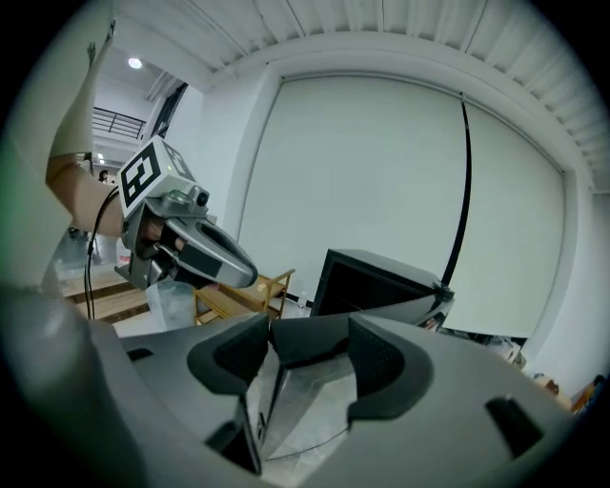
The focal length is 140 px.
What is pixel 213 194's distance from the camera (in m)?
1.14

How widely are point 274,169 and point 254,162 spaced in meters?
0.26

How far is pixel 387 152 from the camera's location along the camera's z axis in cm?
85.6

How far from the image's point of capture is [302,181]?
1.07m

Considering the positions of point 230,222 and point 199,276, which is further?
point 230,222

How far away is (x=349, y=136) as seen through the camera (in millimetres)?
923

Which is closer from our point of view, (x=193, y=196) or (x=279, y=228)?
(x=193, y=196)

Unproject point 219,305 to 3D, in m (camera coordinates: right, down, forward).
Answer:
(-0.640, 0.442, 0.898)

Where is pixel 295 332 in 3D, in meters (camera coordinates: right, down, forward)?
(-0.009, 0.061, 0.091)

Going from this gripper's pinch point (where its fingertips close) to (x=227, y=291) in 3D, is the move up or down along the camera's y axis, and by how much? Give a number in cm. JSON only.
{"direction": "down", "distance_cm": 34.2}

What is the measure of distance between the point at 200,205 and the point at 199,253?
0.09m

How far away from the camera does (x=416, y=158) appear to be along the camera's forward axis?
2.609 ft

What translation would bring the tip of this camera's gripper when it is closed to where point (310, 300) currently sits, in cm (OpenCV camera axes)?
(2.2, 41.5, 104.0)

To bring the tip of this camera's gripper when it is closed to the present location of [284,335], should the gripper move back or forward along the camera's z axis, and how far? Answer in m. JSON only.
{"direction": "back", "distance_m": 0.021}

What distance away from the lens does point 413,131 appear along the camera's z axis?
0.77m

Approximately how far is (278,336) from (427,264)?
116.2cm

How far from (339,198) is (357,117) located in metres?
0.70

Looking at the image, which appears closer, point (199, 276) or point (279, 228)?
point (199, 276)

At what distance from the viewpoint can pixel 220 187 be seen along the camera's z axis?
1102 mm

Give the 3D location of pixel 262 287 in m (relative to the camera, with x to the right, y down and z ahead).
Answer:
(-0.216, 0.203, 0.646)

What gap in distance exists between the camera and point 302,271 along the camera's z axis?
1.14 metres

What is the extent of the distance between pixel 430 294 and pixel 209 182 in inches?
66.32

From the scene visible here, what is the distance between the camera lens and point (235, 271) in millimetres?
137

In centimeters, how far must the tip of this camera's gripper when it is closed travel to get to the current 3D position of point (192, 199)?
18.4

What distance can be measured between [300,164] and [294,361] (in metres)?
1.22
